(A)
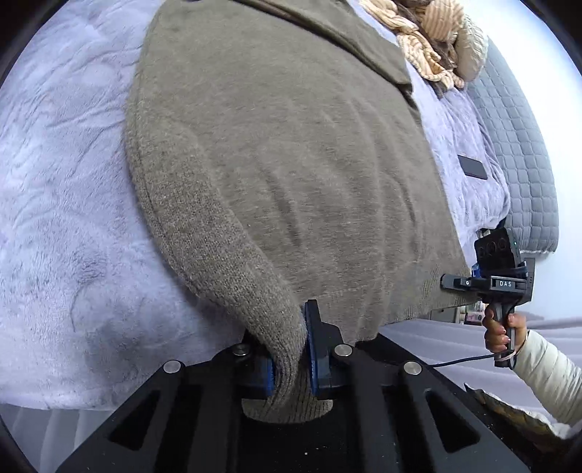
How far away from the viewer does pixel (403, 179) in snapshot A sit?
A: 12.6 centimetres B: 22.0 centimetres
B
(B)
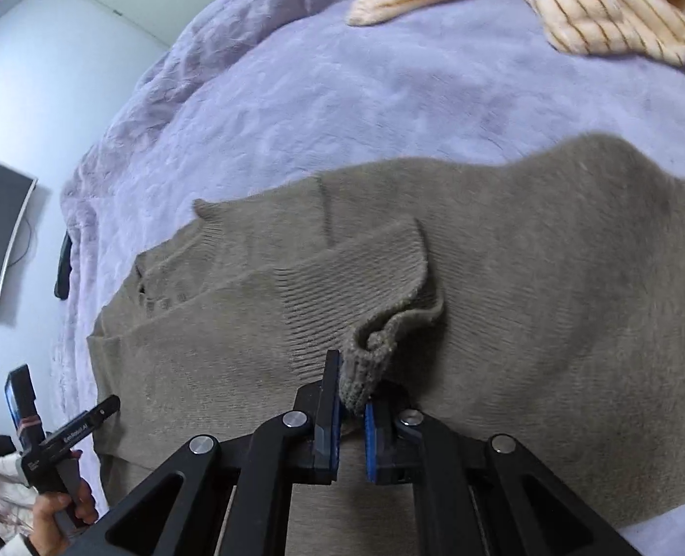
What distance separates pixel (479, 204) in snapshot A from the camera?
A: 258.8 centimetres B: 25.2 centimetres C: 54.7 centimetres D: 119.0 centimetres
C
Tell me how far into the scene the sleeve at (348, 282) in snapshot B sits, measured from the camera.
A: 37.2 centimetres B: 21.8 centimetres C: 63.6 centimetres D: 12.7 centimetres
D
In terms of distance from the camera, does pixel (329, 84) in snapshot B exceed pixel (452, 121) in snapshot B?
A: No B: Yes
B
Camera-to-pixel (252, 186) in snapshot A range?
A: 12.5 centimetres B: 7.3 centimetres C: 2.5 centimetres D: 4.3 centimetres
A
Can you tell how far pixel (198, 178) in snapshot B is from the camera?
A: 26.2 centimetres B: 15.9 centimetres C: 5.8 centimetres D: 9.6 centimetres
A
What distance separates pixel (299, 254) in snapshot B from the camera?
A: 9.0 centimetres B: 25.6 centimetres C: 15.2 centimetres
C
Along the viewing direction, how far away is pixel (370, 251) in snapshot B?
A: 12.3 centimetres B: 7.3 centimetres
A
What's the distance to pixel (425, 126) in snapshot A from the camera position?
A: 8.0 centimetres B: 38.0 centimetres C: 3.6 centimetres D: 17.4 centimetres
B
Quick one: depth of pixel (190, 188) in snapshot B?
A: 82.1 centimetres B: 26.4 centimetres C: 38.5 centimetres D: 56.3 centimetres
B
